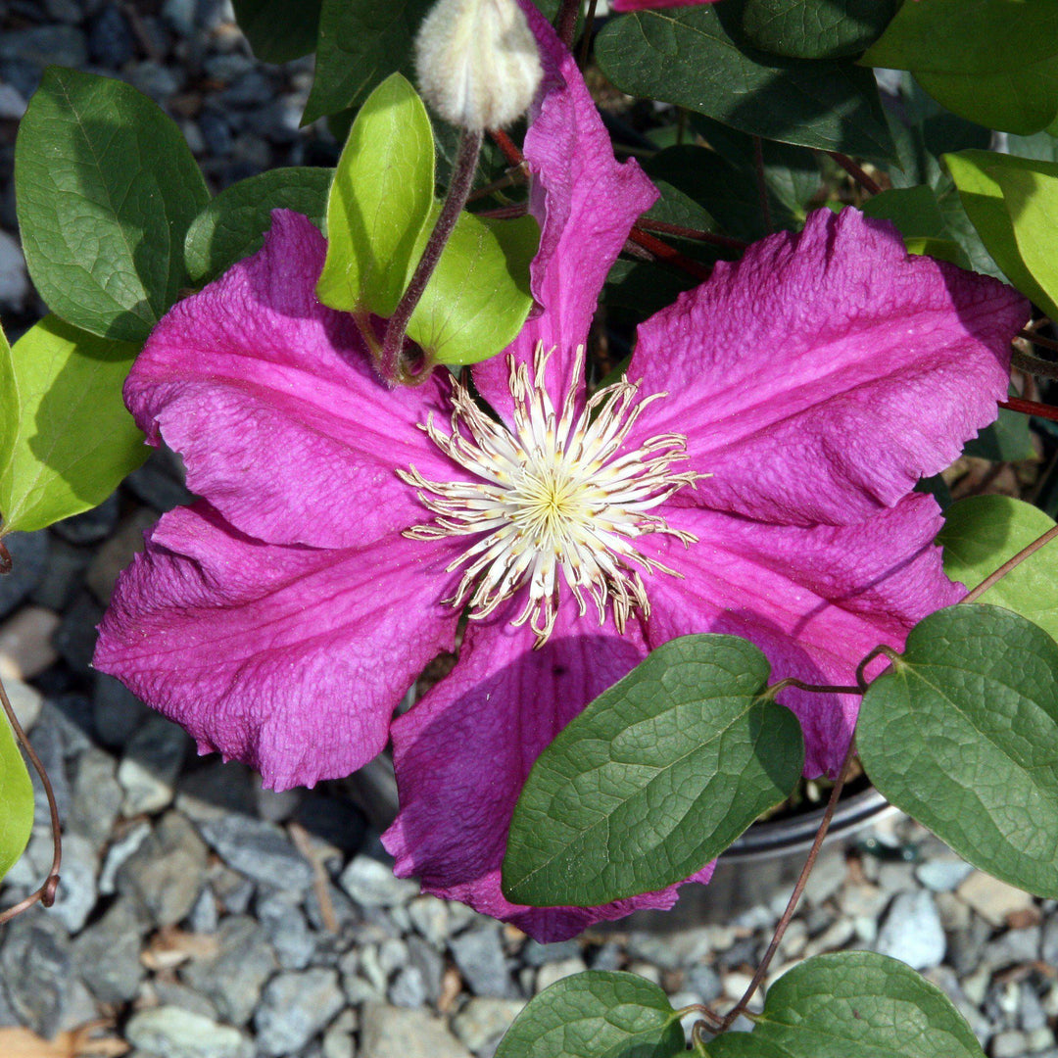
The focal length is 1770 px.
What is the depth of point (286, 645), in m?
0.259
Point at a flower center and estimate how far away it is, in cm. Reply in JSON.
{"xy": [552, 499], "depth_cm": 27.3}
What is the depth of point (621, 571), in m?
0.274
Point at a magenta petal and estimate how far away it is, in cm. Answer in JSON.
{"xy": [825, 371], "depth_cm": 25.8}
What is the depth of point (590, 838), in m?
0.235
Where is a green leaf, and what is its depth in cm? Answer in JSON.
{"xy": [652, 777], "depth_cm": 23.8}
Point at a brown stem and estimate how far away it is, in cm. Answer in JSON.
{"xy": [794, 894], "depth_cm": 25.9}
